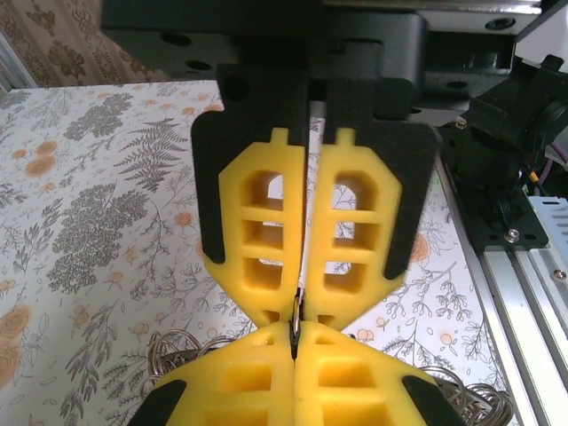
Operator: Depth order question: does the surface at (136, 82) come after the surface at (105, 250) going away from the camera? Write 1 for yes and 0 for no.
Robot: 1
Operator: What's the range from the camera to the surface at (554, 75)?
Robot: 26.1 centimeters.
Operator: Tell me whether the surface at (246, 261) is closer to the camera than the surface at (556, 177). Write 1 for yes and 0 for no.
Robot: 1
Operator: Estimate the real-world distance between the surface at (67, 287) and the surface at (136, 82).
Robot: 47.0 centimeters.
Operator: Judging by depth only, is the surface at (120, 19) nearer to the viewer than the surface at (67, 287)? Write 1 for yes and 0 for no.
Robot: 1
Operator: So how far is the surface at (105, 250) from the surface at (246, 261)?
Robot: 34.2 centimeters.
Operator: Measure the straight-line distance from the surface at (554, 75) to the surface at (556, 177).
Robot: 18.6 centimeters.
